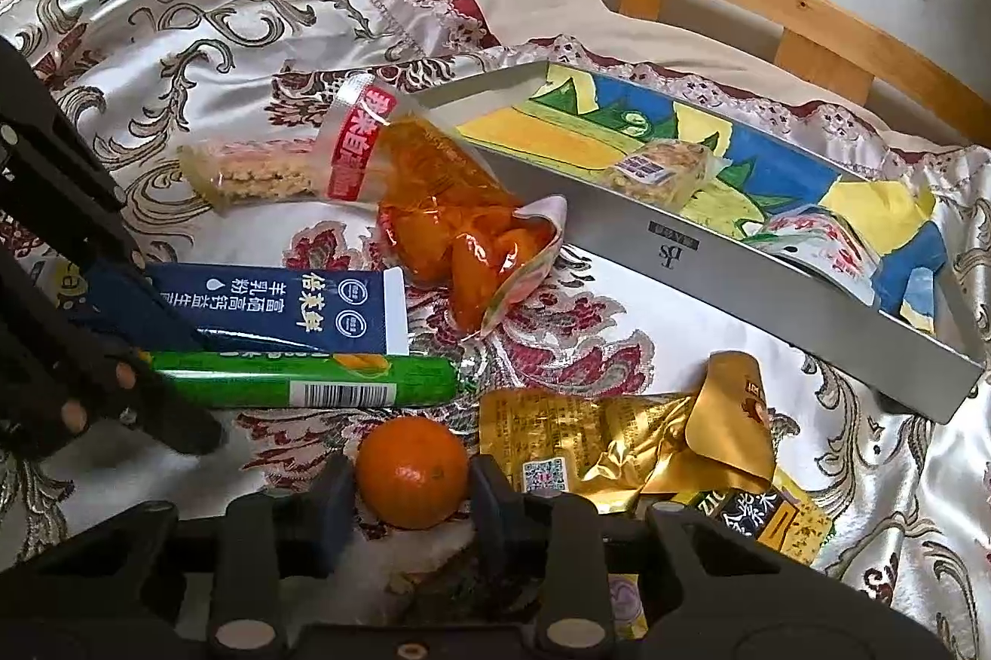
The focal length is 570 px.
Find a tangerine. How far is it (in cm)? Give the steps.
Pixel: (411, 468)
Opposite edges: (411, 416), (411, 529)
Apparent span = 529 - 416 = 113 px
Real span ~ 3.0 cm
Depth = focal length * real span / apparent span = 570 * 3.0 / 113 = 15.1 cm
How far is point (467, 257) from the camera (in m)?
0.210
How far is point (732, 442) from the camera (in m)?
0.148
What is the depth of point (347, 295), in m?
0.212
